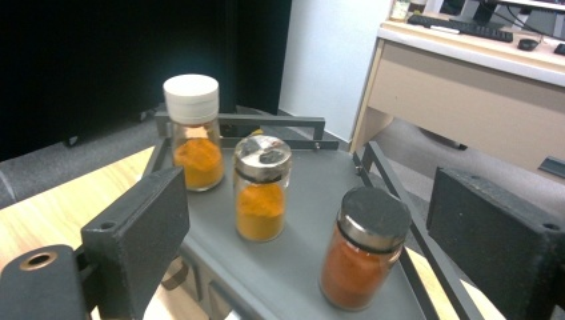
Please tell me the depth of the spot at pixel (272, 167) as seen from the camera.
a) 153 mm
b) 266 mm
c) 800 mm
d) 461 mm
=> b
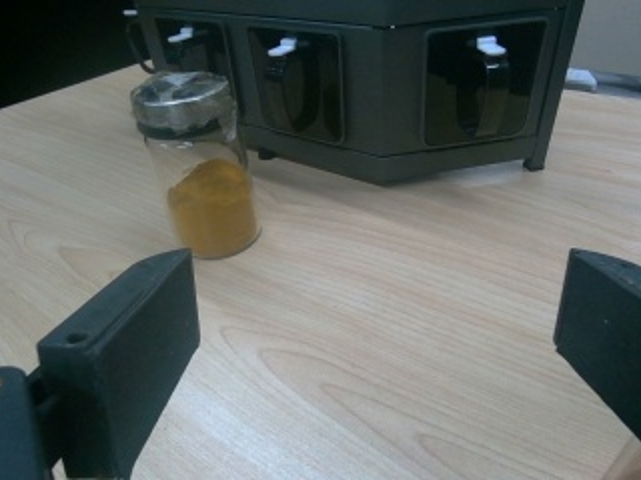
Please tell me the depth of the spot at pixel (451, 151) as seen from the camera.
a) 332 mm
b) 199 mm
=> a
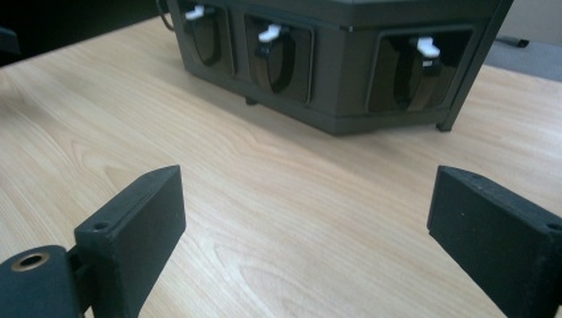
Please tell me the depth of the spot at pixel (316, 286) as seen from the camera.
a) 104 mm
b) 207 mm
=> b
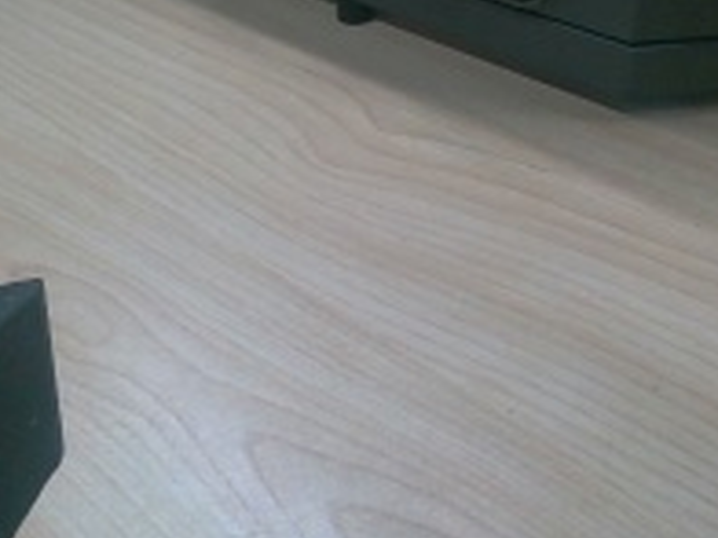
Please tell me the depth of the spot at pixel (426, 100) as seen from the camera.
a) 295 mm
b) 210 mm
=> a
